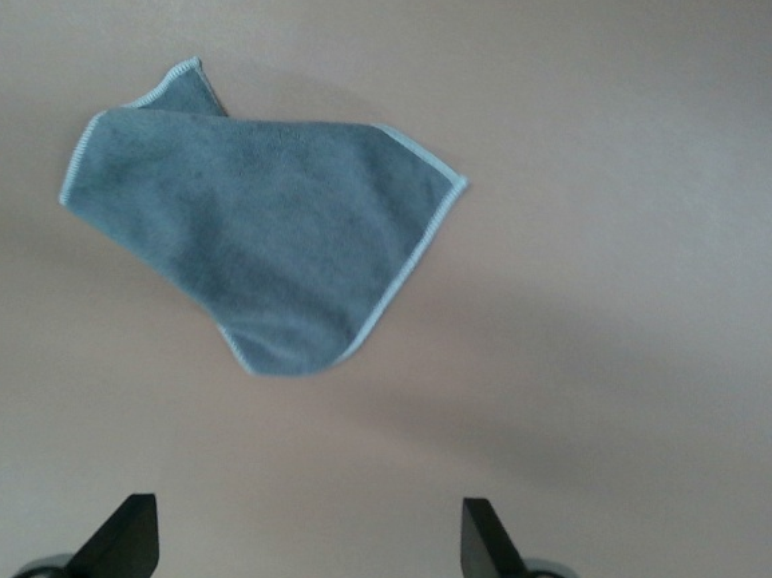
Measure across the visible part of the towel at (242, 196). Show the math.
Physical size ≈ 23.6 cm
Opposite edges: (112, 108), (392, 298)
Apparent size = √((392 − 112)² + (298 − 108)²) = 338 px
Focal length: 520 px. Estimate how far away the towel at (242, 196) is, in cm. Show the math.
Distance = focal length × physical size ÷ apparent size = 520 × 23.6 ÷ 338 = 36.3 cm
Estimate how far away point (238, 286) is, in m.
0.392
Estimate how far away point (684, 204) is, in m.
0.366
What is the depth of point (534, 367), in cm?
40.9
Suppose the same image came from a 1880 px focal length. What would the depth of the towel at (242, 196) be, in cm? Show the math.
Distance = focal length × physical size ÷ apparent size = 1880 × 23.6 ÷ 338 = 131.3 cm
